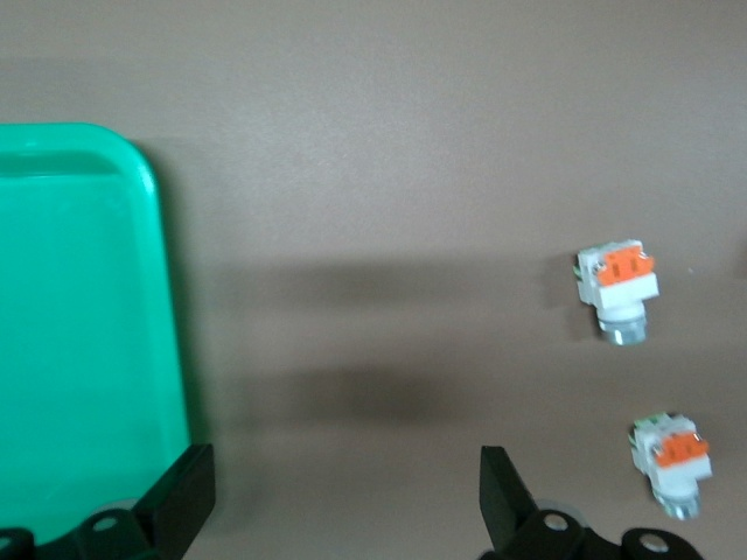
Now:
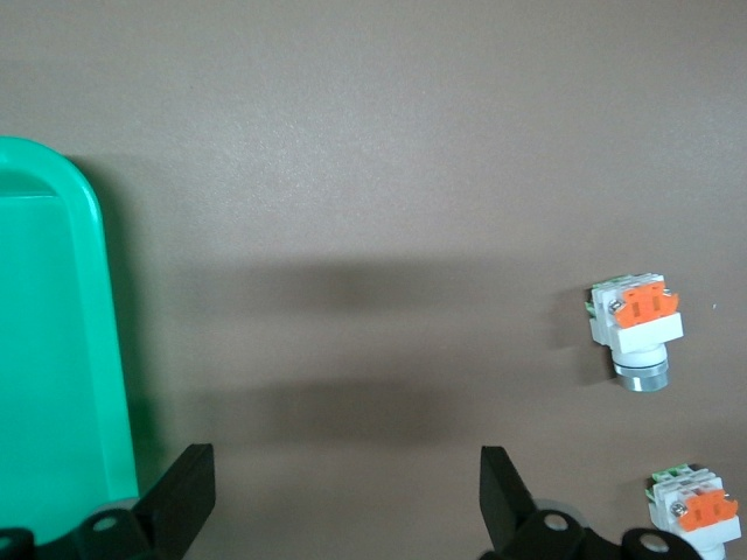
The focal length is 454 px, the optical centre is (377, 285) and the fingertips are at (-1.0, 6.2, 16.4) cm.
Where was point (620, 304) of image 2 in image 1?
[602, 265]
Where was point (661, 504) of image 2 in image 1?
[641, 447]
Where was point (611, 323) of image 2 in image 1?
[594, 283]
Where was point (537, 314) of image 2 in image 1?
[530, 278]
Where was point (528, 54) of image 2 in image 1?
[521, 45]
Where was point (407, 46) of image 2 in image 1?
[414, 40]
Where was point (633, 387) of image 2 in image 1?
[615, 341]
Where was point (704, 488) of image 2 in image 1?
[679, 432]
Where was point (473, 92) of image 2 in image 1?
[472, 80]
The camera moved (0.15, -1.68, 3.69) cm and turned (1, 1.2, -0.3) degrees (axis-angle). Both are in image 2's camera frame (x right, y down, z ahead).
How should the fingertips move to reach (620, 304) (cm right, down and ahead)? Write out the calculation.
In image 1: (602, 265)
Lens distortion: small
Without the rotation = (602, 265) rotated by (-1, -1.2, 0.3) degrees = (590, 274)
Shift in x = 590 − 620 = -30 px
Pixels from centre = 590 − 377 = 213 px
Depth = (focal length × move right − pixels from centre × move ahead) ÷ shift = (454 × 0.15 − 213 × 3.69) ÷ (-30) = (68.1 − 785.97) ÷ (-30) = -717.87 ÷ (-30) = 23.9 cm
Right of the camera = (x − centre x) × depth ÷ focal length = (620 − 377) × 23.9 ÷ 454 = 12.8 cm
Down from the camera = (y − centre y) × depth ÷ focal length = (304 − 285) × 23.9 ÷ 454 = 1.0 cm
Offset = (right, down, depth) − fingertips = (12.8, 1.0, 23.9) − (-1.0, 6.2, 16.4) = (13.8, -5.2, 7.5) cm
Would the fingertips close on that exact spot? no
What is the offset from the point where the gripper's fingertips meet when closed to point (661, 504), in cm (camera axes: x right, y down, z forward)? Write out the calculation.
In image 1: (641, 447)
Lens distortion: small
Without the rotation = (641, 447) rotated by (-1, -1.2, 0.3) degrees = (629, 455)
Shift in y = 455 − 504 = -49 px
Pixels from centre = 455 − 285 = 170 px
Depth = (focal length × move down − pixels from centre × move ahead) ÷ shift = (454 × (-1.68) − 170 × 3.69) ÷ (-49) = (-762.72 − 627.3) ÷ (-49) = -1390.02 ÷ (-49) = 28.4 cm
Right of the camera ≈ 18.0 cm
Down from the camera ≈ 13.9 cm
Offset = (right, down, depth) − fingertips = (18.0, 13.9, 28.4) − (-1.0, 6.2, 16.4) = (19.0, 7.7, 12.0) cm
Would the fingertips close on that exact spot? no
